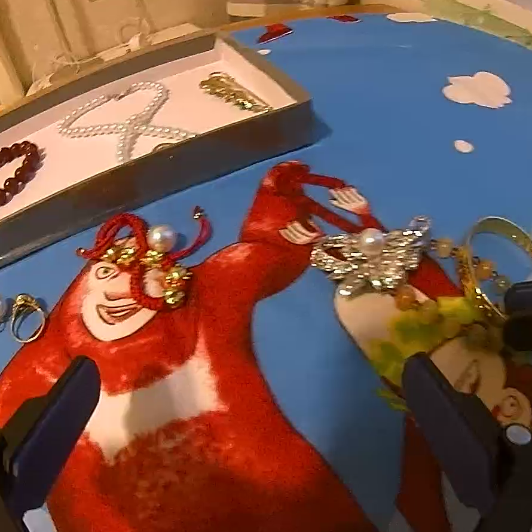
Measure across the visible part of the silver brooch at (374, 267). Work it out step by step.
True span ≈ 2.8 cm
Opposite edges: (367, 229), (380, 292)
Apparent span = √((380 - 367)² + (292 - 229)²) = 64 px
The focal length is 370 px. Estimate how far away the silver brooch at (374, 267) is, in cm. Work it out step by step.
Depth = focal length · true span / apparent span = 370 · 2.8 / 64 = 16.2 cm
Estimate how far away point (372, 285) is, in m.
0.151
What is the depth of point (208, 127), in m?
0.240
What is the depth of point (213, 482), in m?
0.110
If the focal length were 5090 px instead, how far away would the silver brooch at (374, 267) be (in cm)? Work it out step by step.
Depth = focal length · true span / apparent span = 5090 · 2.8 / 64 = 222.7 cm
